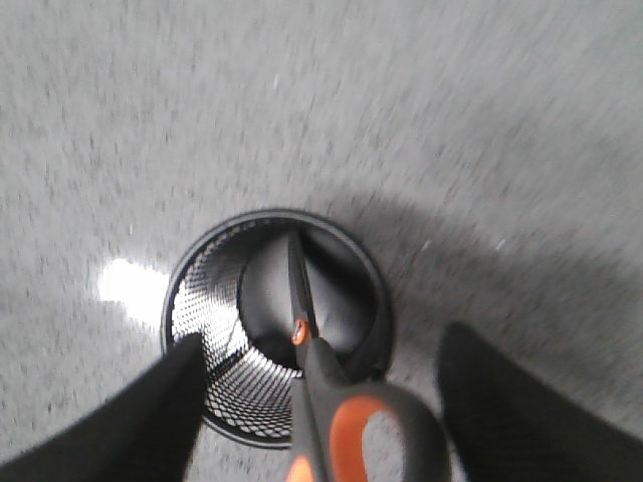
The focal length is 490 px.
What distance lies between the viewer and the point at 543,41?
274 millimetres

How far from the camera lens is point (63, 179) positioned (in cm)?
29.8

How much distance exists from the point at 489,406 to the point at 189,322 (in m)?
0.145

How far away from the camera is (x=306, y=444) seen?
0.099 m

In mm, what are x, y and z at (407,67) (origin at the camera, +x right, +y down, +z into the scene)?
(47, -93, 281)

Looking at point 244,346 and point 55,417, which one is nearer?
point 244,346

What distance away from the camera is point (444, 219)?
0.898ft

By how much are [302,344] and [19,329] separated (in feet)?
0.735

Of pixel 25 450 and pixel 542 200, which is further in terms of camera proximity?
pixel 25 450

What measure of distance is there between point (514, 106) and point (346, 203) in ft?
0.351

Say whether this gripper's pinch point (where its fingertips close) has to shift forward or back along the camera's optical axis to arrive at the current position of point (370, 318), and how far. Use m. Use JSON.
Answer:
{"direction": "forward", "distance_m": 0.152}

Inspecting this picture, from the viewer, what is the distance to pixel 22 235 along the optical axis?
0.982ft

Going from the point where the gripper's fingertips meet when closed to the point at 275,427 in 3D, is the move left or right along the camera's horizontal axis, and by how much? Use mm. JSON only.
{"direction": "left", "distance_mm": 20}

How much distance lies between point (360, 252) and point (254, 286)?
0.360 ft

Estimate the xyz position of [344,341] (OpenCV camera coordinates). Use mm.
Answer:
(10, 61, 271)

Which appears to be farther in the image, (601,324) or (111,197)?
(111,197)

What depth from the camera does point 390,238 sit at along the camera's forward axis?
10.89 inches

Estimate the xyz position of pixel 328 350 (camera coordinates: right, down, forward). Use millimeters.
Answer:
(1, 32, 130)

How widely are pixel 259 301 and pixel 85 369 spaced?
0.112 meters

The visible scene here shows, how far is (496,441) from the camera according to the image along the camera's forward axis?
84 millimetres

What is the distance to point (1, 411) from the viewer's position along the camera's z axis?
29.4 centimetres

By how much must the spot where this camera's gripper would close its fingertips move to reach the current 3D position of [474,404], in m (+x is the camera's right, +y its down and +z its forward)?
(0.028, 0.001, -0.023)

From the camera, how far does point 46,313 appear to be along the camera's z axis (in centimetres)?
29.5

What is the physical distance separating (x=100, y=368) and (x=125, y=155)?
0.413ft

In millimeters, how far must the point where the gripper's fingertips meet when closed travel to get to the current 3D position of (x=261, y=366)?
149
